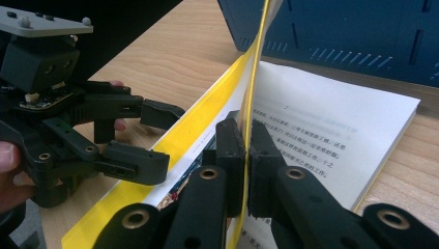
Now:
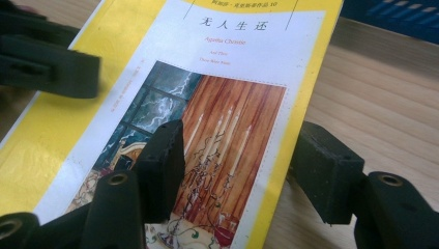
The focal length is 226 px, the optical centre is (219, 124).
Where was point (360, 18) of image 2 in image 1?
[423, 81]
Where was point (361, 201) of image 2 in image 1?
on the gripper
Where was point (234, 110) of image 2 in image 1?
hidden
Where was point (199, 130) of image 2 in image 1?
hidden
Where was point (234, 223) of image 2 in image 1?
out of view
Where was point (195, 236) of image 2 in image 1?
out of view
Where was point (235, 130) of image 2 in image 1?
hidden
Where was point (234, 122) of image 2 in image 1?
hidden
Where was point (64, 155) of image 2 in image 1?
hidden
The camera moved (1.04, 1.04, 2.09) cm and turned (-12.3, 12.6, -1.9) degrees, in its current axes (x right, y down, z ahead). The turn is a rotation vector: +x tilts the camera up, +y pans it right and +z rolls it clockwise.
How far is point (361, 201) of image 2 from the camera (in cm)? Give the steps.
In image 1: it moves with the camera, so can't triangulate
Estimated depth ≈ 6.4 cm
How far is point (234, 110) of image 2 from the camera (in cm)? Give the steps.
In image 1: hidden, so can't triangulate
Estimated depth ≈ 9.6 cm
